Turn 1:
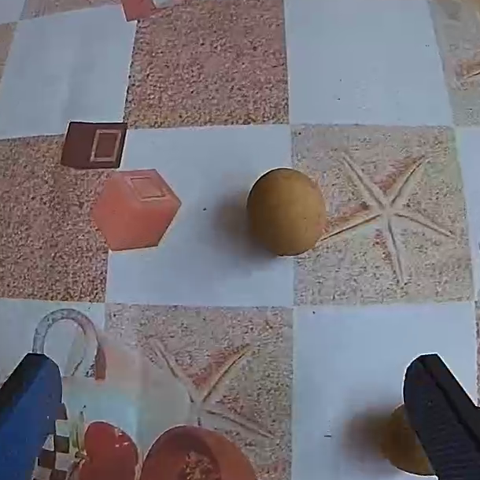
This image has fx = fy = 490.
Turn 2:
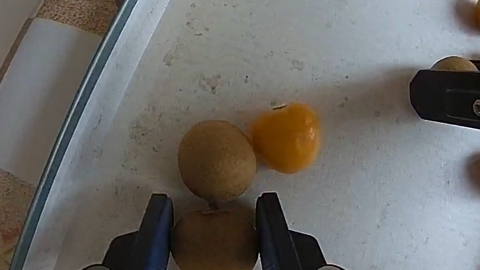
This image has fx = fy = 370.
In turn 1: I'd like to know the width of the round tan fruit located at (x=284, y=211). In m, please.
0.025 m

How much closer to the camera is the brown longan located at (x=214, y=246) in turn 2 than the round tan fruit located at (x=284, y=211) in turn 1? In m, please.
0.039 m

